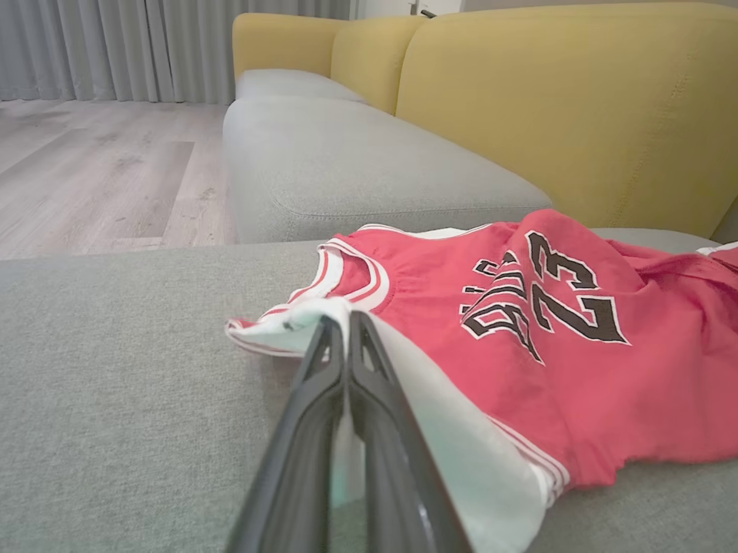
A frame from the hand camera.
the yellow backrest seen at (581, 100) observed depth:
73.9 centimeters.
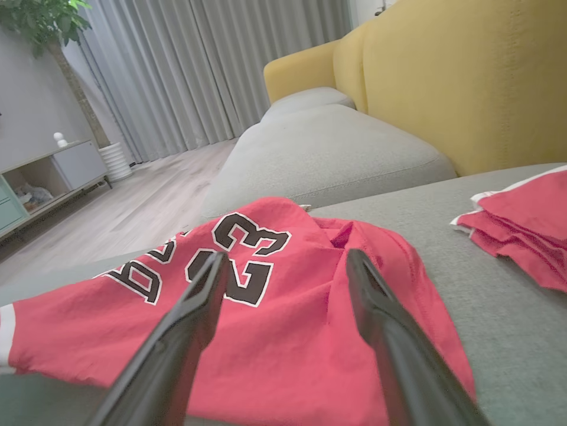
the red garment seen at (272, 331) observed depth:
19.5 centimeters.
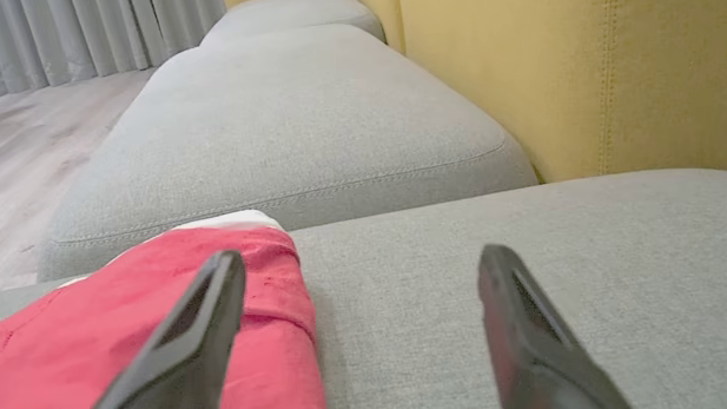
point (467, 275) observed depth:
33.7 centimeters.
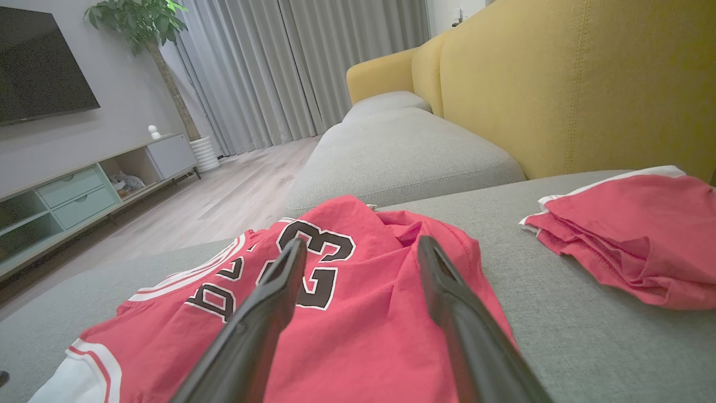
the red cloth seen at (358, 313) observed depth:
21.1 centimeters.
